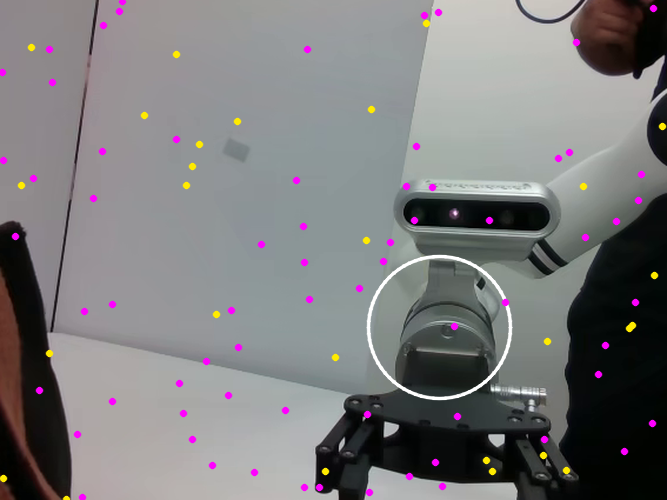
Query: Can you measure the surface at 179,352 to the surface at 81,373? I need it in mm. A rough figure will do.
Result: 151
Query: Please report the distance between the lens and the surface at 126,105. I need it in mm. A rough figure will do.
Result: 856
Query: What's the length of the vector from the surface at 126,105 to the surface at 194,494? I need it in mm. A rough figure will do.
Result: 512
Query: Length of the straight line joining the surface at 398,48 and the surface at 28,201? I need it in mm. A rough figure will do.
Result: 446
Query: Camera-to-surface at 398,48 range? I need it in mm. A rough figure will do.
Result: 822
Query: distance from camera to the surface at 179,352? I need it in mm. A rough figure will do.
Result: 885
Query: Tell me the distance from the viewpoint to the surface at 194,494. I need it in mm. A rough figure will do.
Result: 510
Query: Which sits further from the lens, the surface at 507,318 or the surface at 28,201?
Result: surface at 507,318
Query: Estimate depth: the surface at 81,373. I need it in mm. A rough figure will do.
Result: 754
